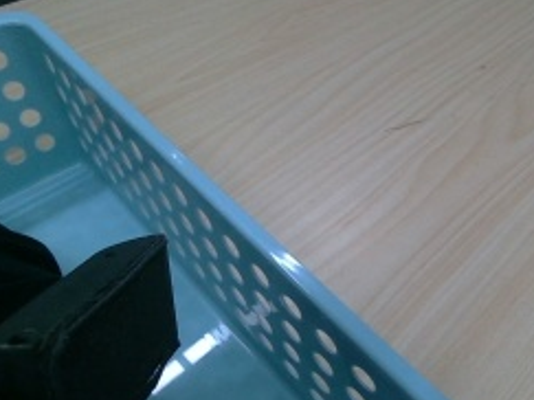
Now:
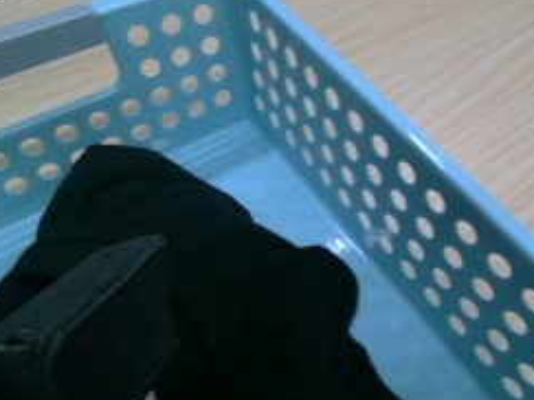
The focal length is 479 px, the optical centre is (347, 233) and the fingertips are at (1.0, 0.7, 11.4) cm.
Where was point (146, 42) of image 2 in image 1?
out of view
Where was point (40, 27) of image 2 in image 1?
out of view
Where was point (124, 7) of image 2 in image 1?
out of view
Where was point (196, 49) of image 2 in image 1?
out of view
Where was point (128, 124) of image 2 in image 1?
out of view
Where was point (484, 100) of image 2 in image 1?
[326, 119]
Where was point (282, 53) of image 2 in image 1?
[77, 96]
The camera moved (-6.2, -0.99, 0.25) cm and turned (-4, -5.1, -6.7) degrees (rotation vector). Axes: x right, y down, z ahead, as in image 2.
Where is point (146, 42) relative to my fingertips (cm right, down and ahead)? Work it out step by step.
Same point in image 1: out of view, so can't triangulate
Depth by eye ~ 21.0 cm
Right of the camera = (x - centre x) * depth / focal length = (146 - 347) * 21.0 / 479 = -8.8 cm
Down from the camera = (y - centre y) * depth / focal length = (42 - 233) * 21.0 / 479 = -8.4 cm
Offset = (right, down, depth) - fingertips = (-8.8, -8.4, 21.0) - (1.0, 0.7, 11.4) = (-9.8, -9.1, 9.6) cm
Between the fingers? no
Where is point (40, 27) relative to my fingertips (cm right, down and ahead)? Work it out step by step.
Same point in image 1: out of view, so can't triangulate
Depth by eye ~ 18.4 cm
Right of the camera = (x - centre x) * depth / focal length = (40 - 347) * 18.4 / 479 = -11.8 cm
Down from the camera = (y - centre y) * depth / focal length = (27 - 233) * 18.4 / 479 = -7.9 cm
Offset = (right, down, depth) - fingertips = (-11.8, -7.9, 18.4) - (1.0, 0.7, 11.4) = (-12.8, -8.6, 7.0) cm
Between the fingers? no
